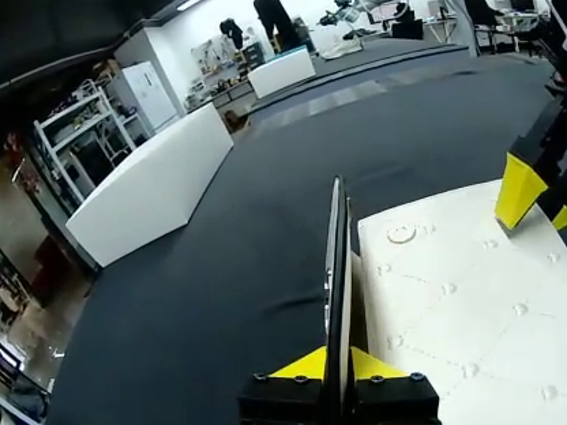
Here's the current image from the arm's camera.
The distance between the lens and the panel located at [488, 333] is 10.6 cm.
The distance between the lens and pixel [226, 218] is 45.6 cm.
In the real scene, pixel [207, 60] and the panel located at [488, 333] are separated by 594.3 cm, point to point.
